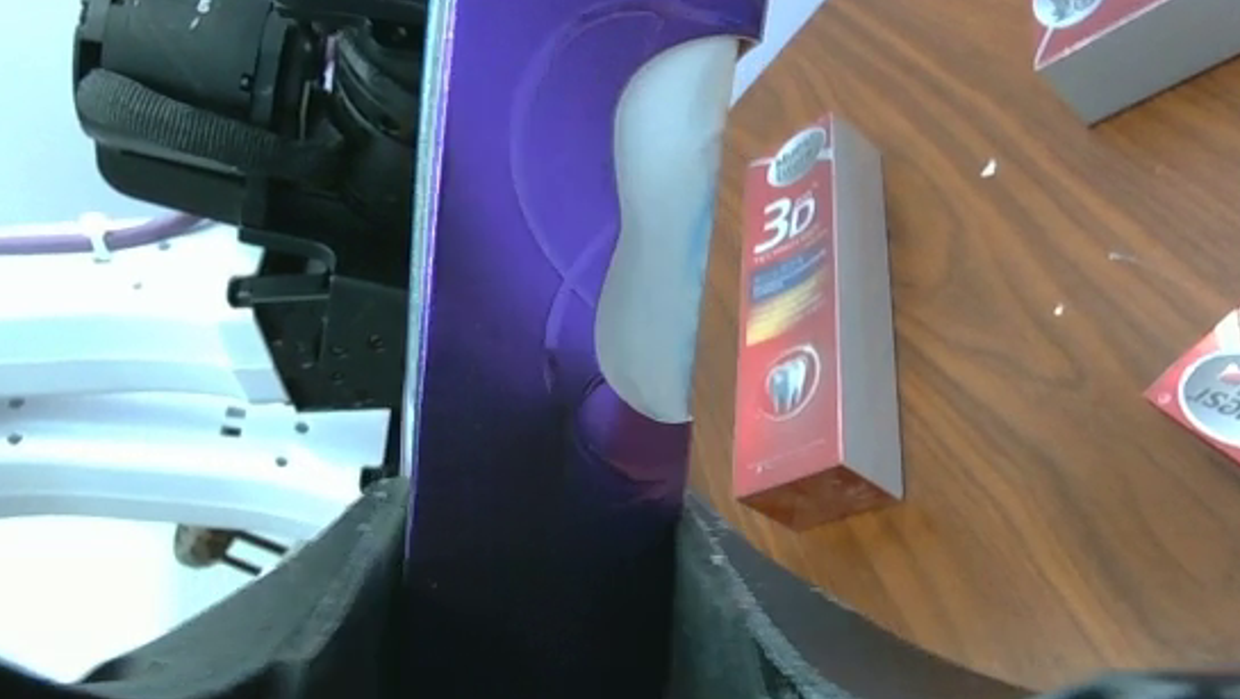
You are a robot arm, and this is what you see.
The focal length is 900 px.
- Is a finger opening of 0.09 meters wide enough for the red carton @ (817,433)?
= yes
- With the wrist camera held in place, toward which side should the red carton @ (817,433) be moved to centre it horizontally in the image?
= left
